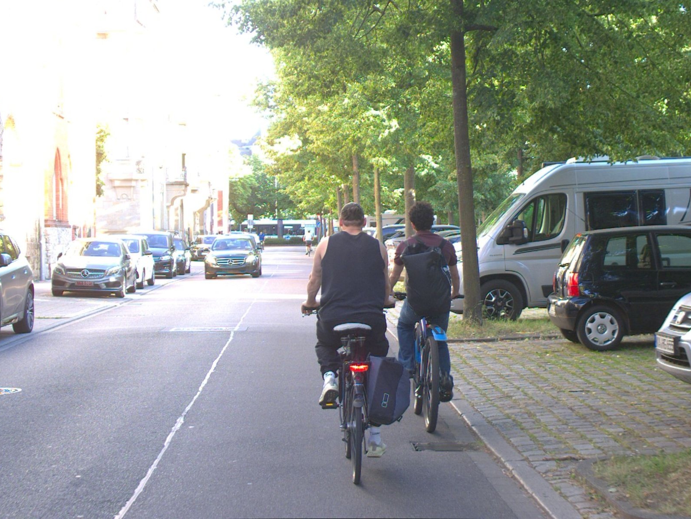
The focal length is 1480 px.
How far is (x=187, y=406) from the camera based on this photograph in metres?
13.1

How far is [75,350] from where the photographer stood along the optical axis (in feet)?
63.8

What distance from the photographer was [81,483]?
9151 mm

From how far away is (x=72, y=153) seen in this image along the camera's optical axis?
1932 inches

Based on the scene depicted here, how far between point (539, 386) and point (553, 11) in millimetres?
6942

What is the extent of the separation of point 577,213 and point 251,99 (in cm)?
3798

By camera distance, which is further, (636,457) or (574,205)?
(574,205)

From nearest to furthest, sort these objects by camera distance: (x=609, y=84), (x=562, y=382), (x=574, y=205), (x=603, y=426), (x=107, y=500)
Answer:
(x=107, y=500) < (x=603, y=426) < (x=562, y=382) < (x=609, y=84) < (x=574, y=205)

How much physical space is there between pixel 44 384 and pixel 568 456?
6864 mm

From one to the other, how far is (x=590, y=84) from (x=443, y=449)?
1004 cm

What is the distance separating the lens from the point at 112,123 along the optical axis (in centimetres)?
6527

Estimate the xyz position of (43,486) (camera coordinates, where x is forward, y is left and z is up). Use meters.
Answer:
(9.03, 1.84, -1.38)

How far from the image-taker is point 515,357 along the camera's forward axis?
17.3 meters

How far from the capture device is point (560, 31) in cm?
2004

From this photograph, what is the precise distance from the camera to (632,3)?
18657 mm

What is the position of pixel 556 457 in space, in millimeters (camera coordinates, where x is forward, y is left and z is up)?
(10121, -1445, -1344)

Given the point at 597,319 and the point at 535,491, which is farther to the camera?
the point at 597,319

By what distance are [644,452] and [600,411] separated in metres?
2.47

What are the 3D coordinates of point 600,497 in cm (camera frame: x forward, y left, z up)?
(855, -147, -136)

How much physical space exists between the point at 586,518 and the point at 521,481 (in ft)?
4.79

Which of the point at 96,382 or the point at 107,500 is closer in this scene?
the point at 107,500

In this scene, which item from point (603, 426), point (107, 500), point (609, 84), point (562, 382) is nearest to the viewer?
point (107, 500)

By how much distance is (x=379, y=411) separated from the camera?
862cm
